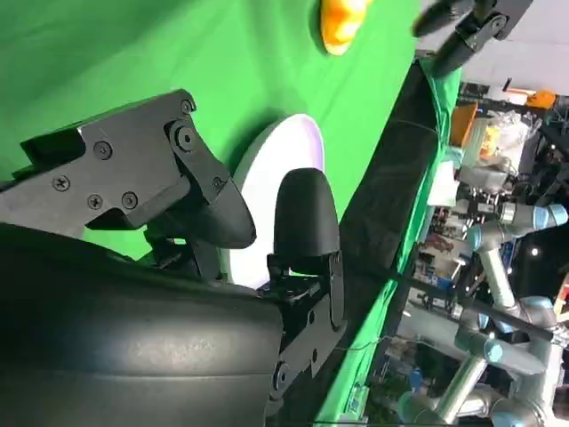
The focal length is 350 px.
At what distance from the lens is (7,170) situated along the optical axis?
6.18 inches

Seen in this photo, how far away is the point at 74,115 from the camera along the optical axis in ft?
0.569

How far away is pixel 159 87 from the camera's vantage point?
0.210 m

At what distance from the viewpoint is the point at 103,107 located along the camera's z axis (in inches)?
7.28

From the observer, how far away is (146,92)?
203 millimetres

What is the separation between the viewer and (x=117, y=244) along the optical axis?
8.77 inches

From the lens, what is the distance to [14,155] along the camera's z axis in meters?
0.158

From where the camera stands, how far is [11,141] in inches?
6.11
